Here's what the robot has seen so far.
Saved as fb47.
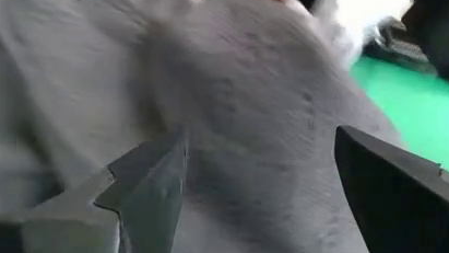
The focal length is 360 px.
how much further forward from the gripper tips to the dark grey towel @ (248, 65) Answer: 0.061m
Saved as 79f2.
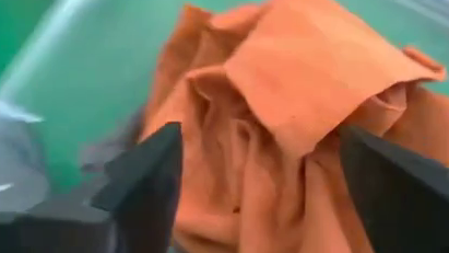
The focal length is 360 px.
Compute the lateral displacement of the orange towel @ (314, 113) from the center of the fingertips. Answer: Right: 0.020m
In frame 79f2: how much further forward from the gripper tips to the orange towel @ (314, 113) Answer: 0.020m
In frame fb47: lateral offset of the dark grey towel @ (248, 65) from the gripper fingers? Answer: Left: 0.002m
